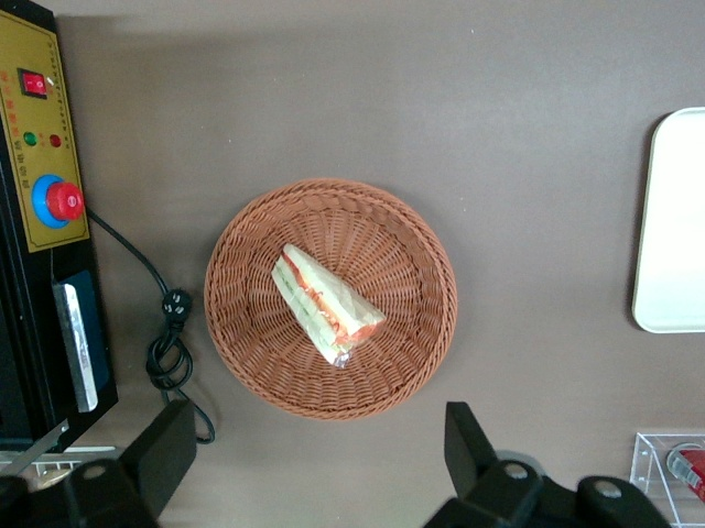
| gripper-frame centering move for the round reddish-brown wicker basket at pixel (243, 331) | Left 12.6 centimeters / down 8.7 centimeters. |
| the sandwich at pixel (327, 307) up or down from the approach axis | Down. |
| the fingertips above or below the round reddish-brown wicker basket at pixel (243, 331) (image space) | Below. |
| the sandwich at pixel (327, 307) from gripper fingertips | 27.9 centimeters. |
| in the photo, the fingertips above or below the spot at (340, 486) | Above. |
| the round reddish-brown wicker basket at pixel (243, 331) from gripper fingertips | 39.6 centimeters. |
